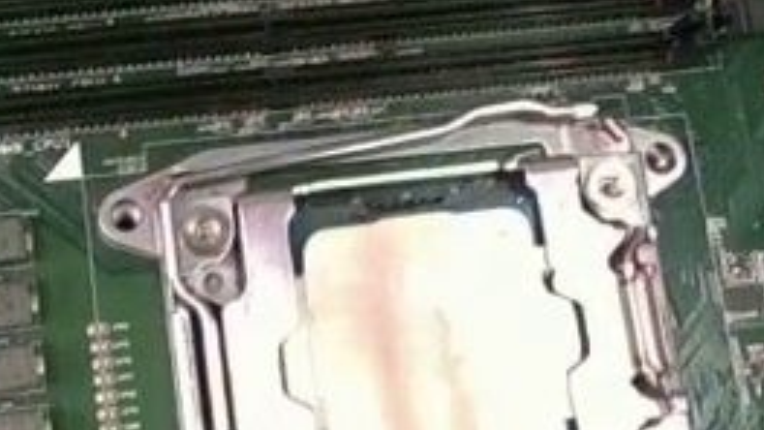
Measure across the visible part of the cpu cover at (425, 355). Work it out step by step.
Actual span ≈ 8.2 cm
Endpoints: (177, 398), (664, 315)
Apparent span = √((664 − 177)² + (398 − 315)²) = 494 px
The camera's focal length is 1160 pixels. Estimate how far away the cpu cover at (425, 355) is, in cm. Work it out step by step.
Depth = focal length × actual span ÷ apparent span = 1160 × 8.2 ÷ 494 = 19.3 cm
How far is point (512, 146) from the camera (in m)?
0.199
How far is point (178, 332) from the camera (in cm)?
18.7
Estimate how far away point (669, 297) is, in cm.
19.9
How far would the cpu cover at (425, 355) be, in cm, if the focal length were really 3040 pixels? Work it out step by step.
Depth = focal length × actual span ÷ apparent span = 3040 × 8.2 ÷ 494 = 50.5 cm
